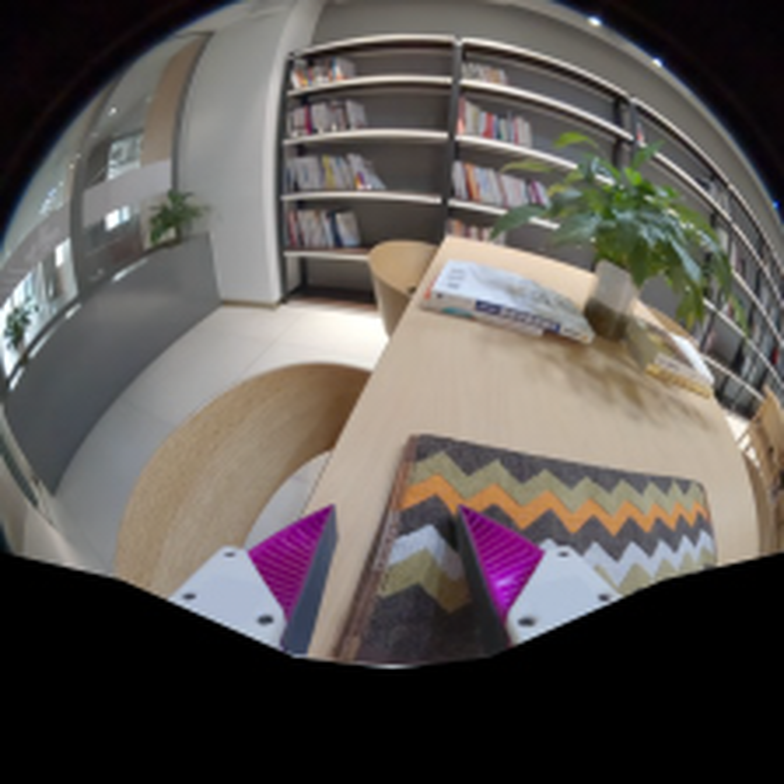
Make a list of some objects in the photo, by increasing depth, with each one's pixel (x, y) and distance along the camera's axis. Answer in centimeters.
zigzag patterned placemat: [414, 603], 13.8 cm
wooden chair: [208, 484], 28.7 cm
book: [495, 295], 43.0 cm
book: [435, 302], 43.4 cm
wooden chair: [397, 267], 81.8 cm
green potted plant: [176, 211], 138.5 cm
book: [344, 222], 175.1 cm

